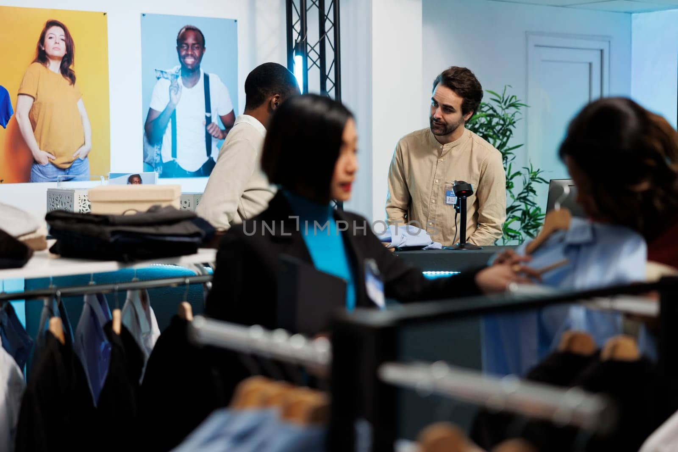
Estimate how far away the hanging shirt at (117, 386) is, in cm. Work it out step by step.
Endpoints: (122, 324), (108, 451)
True span: about 33.4 cm
Span in pixels = sqrt((122 - 108)^2 + (451 - 324)^2) = 128 px
Focal length: about 780 px
Depth = focal length * true span / span in pixels = 780 * 33.4 / 128 = 203.5 cm
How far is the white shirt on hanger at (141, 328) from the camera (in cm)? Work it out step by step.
Endpoints: (128, 290), (149, 356)
True span: about 19.8 cm
Span in pixels = sqrt((149 - 128)^2 + (356 - 290)^2) = 69 px
Depth = focal length * true span / span in pixels = 780 * 19.8 / 69 = 223.8 cm
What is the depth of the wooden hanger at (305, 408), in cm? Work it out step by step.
Endpoints: (282, 411), (328, 410)
True span: about 6.6 cm
Span in pixels = sqrt((328 - 282)^2 + (411 - 410)^2) = 46 px
Depth = focal length * true span / span in pixels = 780 * 6.6 / 46 = 111.9 cm
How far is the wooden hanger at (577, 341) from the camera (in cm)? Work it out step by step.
Endpoints: (559, 340), (597, 348)
True span: about 6.8 cm
Span in pixels = sqrt((597 - 559)^2 + (348 - 340)^2) = 39 px
Depth = focal length * true span / span in pixels = 780 * 6.8 / 39 = 136.0 cm
